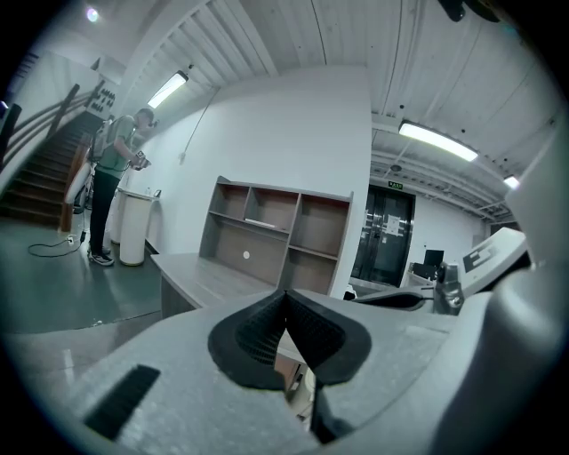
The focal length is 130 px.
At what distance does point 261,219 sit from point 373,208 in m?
3.314

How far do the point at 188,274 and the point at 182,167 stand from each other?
134.7cm

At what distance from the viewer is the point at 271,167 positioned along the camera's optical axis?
2.924 ft

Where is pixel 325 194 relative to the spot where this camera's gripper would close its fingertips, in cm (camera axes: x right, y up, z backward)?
(19.5, 20.7, -52.6)

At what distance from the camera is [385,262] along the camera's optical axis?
112.09 inches

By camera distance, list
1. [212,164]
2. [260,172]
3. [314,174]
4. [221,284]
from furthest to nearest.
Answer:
[212,164], [260,172], [314,174], [221,284]

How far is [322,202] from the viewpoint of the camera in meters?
0.718

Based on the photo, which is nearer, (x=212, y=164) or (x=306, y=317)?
(x=306, y=317)

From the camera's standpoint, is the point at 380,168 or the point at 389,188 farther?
the point at 389,188

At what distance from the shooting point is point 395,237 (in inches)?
111.09

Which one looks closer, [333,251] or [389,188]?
[333,251]

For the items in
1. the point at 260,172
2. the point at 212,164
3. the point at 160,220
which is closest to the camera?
the point at 260,172

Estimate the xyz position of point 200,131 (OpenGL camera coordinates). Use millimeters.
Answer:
(-1012, 1138, -1263)

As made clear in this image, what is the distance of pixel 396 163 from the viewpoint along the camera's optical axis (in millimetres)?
1909

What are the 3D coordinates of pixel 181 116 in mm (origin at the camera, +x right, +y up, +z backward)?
(-1731, 1835, -1550)

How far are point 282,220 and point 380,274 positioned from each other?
3.404 metres

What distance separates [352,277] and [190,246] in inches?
133.96

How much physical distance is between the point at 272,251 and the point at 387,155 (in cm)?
258.1

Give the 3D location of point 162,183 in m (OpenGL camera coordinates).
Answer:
(-1.658, 0.569, -1.405)

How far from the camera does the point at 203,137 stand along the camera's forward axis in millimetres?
1221

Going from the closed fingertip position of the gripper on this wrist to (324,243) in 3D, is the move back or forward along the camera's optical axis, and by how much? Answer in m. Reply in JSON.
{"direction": "forward", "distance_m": 0.615}

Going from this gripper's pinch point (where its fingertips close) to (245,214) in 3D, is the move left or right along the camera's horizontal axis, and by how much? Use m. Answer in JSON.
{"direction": "left", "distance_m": 0.235}

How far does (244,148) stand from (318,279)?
111.1cm

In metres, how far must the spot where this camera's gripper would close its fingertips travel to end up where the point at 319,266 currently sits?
0.663

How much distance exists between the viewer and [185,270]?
59.8 cm

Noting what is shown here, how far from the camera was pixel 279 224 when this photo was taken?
816 millimetres

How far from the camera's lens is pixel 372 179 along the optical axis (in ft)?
8.893
